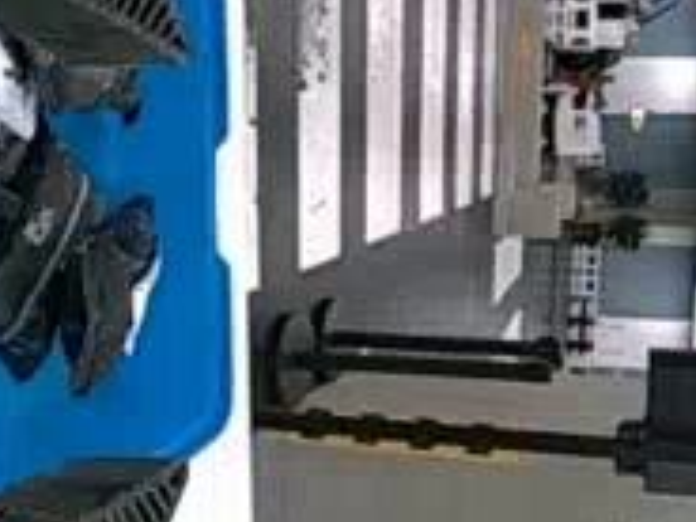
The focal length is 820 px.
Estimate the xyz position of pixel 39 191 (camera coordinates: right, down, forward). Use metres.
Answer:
(-0.156, -0.036, 0.451)

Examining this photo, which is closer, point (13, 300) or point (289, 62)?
point (13, 300)

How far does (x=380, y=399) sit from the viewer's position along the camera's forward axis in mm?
2935

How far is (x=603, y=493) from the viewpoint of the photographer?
2.495m

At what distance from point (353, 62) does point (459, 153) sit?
6.788ft

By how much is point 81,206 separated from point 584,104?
31.574 ft

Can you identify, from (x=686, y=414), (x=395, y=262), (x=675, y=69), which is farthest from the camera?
(x=675, y=69)

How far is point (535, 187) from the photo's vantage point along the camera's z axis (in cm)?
741.1

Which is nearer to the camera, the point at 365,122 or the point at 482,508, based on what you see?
the point at 482,508

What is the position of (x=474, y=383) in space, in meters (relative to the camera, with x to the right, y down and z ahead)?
(0.482, 0.462, 3.041)

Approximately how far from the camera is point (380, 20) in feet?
11.498

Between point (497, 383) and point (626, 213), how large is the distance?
32.344 ft

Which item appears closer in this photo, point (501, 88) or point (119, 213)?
point (119, 213)

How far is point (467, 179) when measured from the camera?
5519mm

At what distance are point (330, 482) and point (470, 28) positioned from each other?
11.374 feet

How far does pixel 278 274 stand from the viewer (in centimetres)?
274.5

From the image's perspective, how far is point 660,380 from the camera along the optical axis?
1.759 metres

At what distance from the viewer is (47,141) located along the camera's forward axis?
45.9 centimetres

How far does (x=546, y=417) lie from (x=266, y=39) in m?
1.521

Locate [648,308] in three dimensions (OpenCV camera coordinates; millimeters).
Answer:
(4680, 737, 12199)

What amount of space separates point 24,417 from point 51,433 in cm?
1.8

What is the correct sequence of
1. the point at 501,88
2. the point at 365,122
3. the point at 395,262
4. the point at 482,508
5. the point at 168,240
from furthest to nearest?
the point at 501,88, the point at 395,262, the point at 365,122, the point at 482,508, the point at 168,240

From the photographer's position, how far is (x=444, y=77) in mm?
4606
